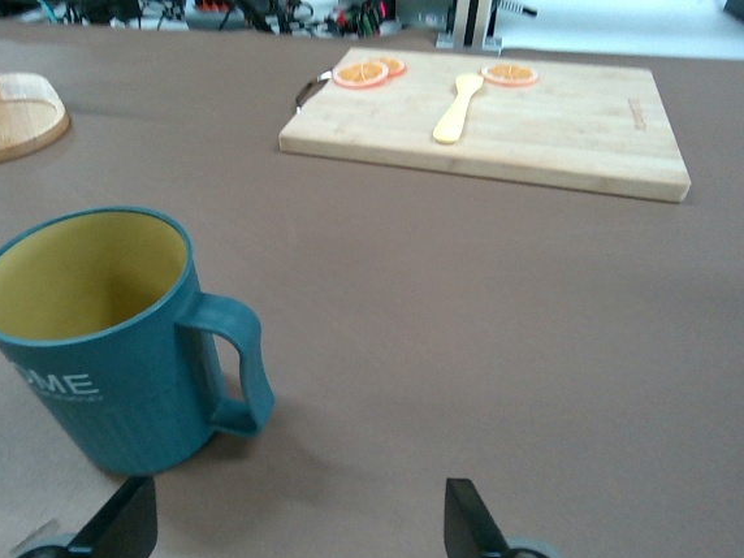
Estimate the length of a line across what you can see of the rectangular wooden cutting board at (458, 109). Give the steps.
Actual size ≈ 32.3 cm
Edges: (319, 92), (674, 137)
Size in the image = √((674 − 319)² + (137 − 92)²) = 358 px
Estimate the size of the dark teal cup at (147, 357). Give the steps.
Actual size ≈ 12.0 cm
Edges: (39, 225), (211, 435)
Size in the image = √((211 − 39)² + (435 − 225)²) = 271 px
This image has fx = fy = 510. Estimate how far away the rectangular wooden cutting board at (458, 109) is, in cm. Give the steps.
Distance from the camera = focal length × actual size / size in the image = 510 × 32.3 / 358 = 46.0 cm
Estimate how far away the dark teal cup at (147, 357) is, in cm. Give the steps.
Distance from the camera = focal length × actual size / size in the image = 510 × 12.0 / 271 = 22.6 cm
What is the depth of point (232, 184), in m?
0.420
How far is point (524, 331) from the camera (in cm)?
29.3
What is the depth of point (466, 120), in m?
0.454
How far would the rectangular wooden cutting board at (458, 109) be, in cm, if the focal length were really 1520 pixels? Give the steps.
Distance from the camera = focal length × actual size / size in the image = 1520 × 32.3 / 358 = 137.1 cm
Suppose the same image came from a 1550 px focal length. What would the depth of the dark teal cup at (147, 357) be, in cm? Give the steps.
Distance from the camera = focal length × actual size / size in the image = 1550 × 12.0 / 271 = 68.6 cm
